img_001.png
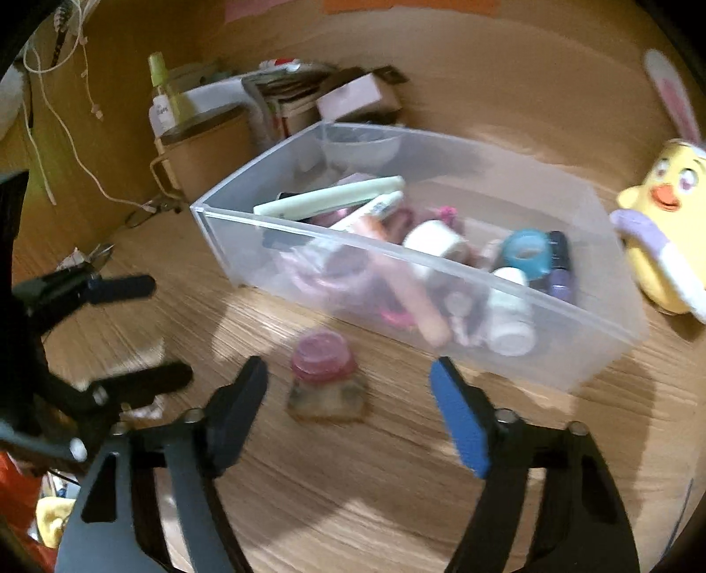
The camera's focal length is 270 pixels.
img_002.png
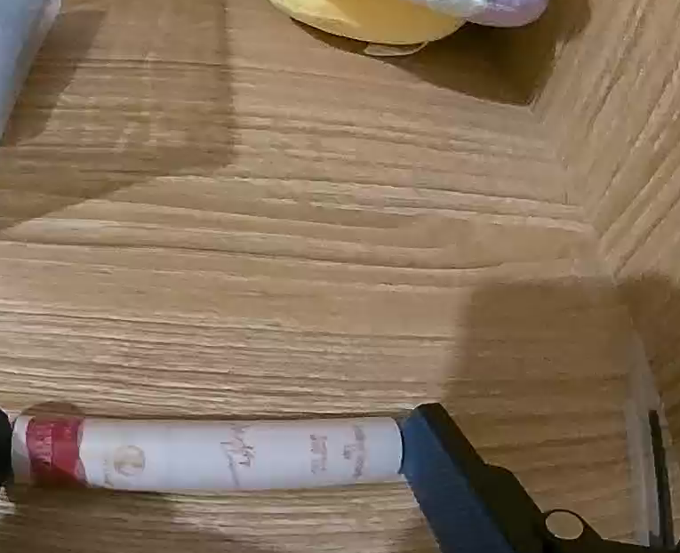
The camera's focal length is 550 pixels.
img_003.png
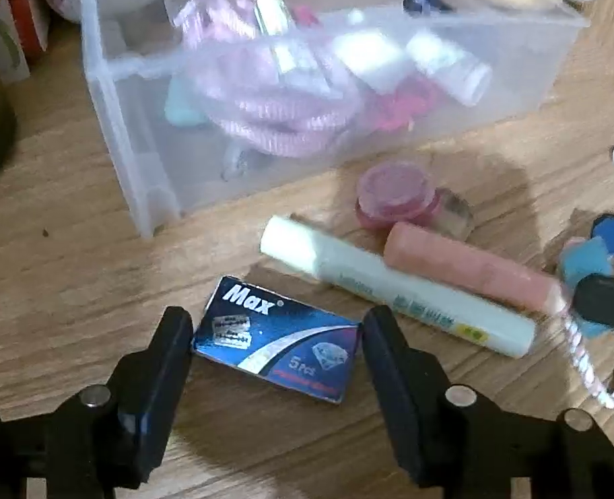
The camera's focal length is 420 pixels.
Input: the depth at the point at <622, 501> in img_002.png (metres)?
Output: 0.140 m
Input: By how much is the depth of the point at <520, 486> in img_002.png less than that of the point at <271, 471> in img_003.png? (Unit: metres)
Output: 0.028 m
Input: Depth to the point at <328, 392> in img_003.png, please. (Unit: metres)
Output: 0.121 m
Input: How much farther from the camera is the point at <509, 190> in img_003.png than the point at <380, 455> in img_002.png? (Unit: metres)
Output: 0.076 m
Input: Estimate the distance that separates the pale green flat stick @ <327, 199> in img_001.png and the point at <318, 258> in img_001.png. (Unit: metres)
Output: 0.054 m
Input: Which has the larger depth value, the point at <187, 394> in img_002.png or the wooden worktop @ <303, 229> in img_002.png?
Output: The wooden worktop @ <303, 229> in img_002.png
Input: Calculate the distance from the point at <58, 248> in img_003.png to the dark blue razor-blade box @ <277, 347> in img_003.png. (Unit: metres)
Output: 0.100 m
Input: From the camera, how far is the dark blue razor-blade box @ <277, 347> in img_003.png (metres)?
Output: 0.125 m
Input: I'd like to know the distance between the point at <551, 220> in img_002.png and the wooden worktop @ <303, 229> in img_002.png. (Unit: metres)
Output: 0.104 m
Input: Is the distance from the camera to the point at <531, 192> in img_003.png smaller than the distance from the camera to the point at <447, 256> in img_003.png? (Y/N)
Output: N
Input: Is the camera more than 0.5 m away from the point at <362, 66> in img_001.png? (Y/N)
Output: N
